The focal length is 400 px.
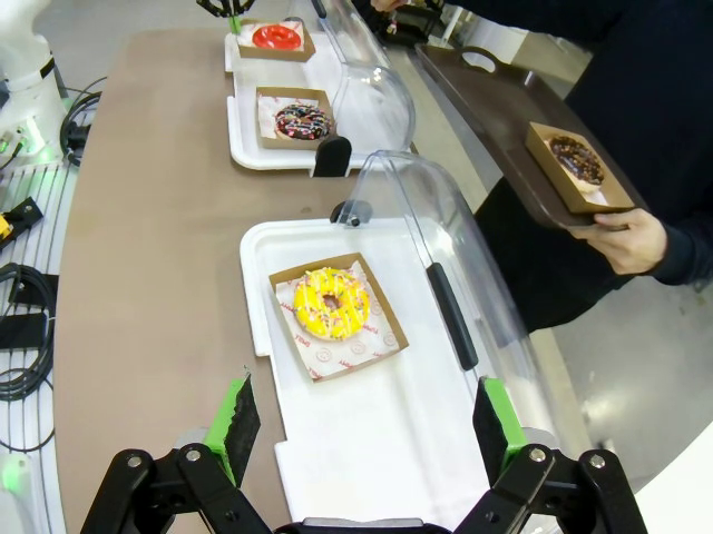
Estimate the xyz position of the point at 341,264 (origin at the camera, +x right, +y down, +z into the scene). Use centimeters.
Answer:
(-2.0, -1.6, 52.1)

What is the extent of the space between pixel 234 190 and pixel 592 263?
569 millimetres

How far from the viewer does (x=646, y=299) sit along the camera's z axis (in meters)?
2.22

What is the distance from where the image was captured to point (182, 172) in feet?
1.84

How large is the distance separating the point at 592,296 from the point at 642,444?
1.74 metres

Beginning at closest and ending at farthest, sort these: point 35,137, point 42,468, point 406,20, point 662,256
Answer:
point 662,256
point 42,468
point 35,137
point 406,20

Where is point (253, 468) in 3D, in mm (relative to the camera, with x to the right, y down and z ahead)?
(-111, 207, 390)

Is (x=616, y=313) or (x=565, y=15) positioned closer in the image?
(x=565, y=15)

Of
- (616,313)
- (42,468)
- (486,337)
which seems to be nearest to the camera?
(486,337)

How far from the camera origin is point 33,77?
51.9cm

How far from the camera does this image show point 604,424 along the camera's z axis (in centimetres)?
163.9

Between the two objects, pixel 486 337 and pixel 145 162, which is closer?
pixel 486 337

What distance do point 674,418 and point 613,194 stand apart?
233.8 cm

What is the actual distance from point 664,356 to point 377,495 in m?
2.54

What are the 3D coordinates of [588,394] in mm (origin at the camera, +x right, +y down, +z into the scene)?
(1141, 581, 1703)

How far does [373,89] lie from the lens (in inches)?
23.48

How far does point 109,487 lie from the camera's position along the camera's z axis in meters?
0.07

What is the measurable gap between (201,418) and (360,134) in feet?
1.75

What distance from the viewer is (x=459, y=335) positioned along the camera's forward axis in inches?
12.10

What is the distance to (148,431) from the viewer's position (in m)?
0.38

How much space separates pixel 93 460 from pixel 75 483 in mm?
37

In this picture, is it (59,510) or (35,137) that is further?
(35,137)

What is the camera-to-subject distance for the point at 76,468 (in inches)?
12.85
